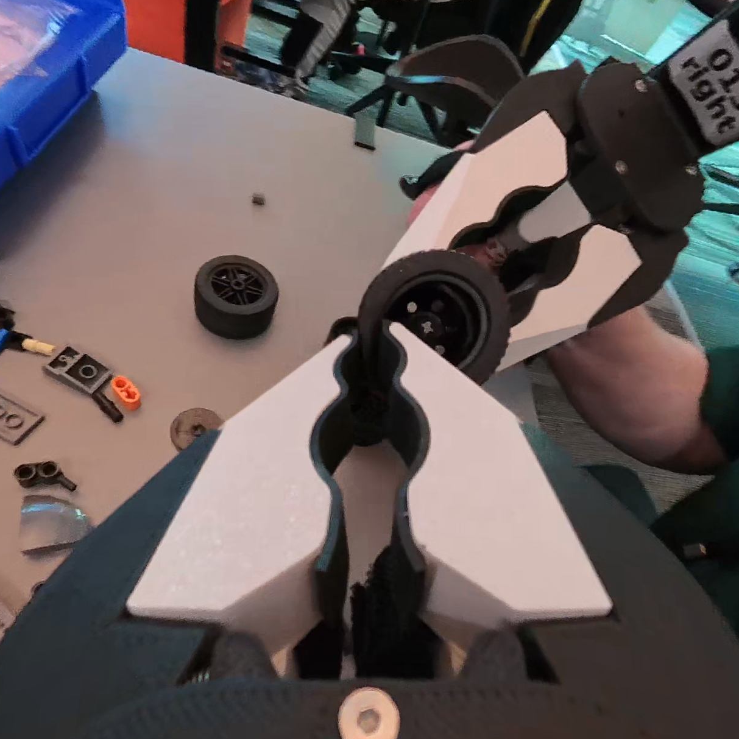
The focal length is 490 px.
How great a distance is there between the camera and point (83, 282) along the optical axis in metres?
0.258

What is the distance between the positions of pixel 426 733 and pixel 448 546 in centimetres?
2.6

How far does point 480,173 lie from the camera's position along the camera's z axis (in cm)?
17.0

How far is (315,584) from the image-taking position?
0.069 meters

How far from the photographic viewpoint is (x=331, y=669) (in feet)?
0.640

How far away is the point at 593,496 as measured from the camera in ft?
0.259

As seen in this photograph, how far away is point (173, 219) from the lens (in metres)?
0.303

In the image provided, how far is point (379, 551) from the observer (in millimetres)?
230

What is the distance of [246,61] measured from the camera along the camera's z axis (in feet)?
4.724

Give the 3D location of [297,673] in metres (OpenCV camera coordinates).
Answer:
(-0.028, 0.120, 0.190)

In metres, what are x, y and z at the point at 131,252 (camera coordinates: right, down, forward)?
(-0.133, -0.065, 0.278)

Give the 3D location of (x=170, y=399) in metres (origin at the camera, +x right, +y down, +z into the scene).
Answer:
(-0.096, 0.015, 0.238)

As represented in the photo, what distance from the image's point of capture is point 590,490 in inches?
3.14
